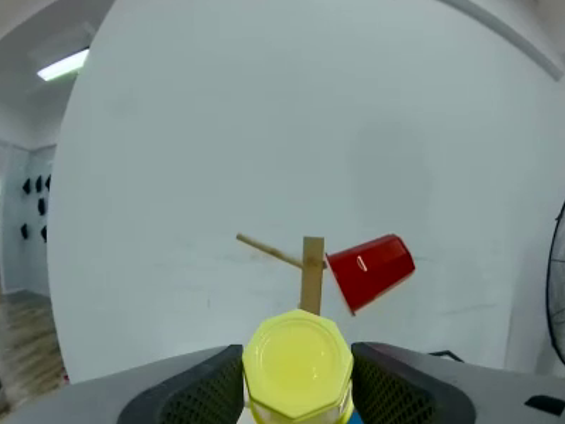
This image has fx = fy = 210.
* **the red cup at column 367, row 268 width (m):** 0.050
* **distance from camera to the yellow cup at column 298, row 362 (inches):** 3.3
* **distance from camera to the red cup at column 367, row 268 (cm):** 19.1
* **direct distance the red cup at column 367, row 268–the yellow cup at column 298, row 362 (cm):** 12.9
